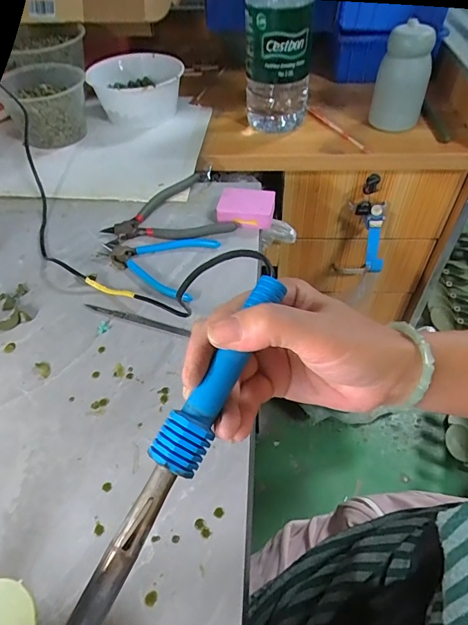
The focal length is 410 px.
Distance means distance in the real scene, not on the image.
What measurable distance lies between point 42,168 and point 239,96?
41.3cm

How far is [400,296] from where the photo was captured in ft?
3.081

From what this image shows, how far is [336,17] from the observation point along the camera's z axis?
2.813 feet

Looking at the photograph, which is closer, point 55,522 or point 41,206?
point 55,522

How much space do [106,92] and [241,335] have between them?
2.342ft

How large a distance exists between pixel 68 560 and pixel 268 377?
0.698 feet

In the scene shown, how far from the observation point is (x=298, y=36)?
666 mm

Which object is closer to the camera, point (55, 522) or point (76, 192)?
point (55, 522)

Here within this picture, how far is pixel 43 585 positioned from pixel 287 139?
2.355 feet

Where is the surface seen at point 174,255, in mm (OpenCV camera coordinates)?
(-78, -75, 537)

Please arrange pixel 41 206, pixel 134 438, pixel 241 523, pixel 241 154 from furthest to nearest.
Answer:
1. pixel 241 154
2. pixel 41 206
3. pixel 134 438
4. pixel 241 523

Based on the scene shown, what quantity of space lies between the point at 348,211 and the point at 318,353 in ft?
2.069

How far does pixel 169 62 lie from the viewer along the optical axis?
2.615 feet

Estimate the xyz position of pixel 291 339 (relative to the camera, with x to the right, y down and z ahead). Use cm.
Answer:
(2.9, 1.4, 20.3)

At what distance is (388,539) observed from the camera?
1.225 ft

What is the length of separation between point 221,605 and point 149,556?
0.209 ft

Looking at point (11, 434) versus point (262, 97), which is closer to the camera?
point (11, 434)

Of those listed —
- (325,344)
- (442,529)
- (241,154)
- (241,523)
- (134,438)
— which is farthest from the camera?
(241,154)

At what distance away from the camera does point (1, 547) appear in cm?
31.4

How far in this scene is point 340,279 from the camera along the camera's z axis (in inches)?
35.01

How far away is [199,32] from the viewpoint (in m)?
1.030

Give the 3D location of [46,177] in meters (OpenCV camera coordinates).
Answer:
(-0.308, -0.222, 0.669)

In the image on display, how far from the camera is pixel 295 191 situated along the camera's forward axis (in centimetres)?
75.7
